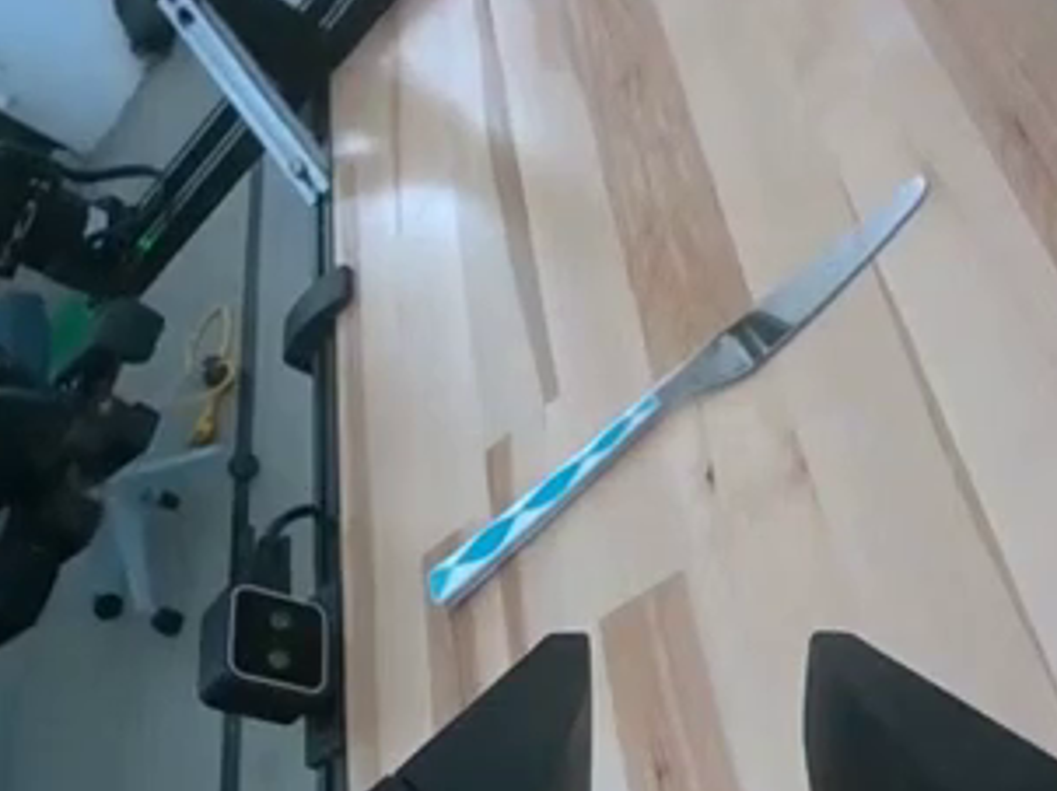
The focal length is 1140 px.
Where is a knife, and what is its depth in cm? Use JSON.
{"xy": [799, 299], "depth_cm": 36.6}
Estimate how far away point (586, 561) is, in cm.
39.5
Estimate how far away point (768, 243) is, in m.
0.386
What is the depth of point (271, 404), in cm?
254.2
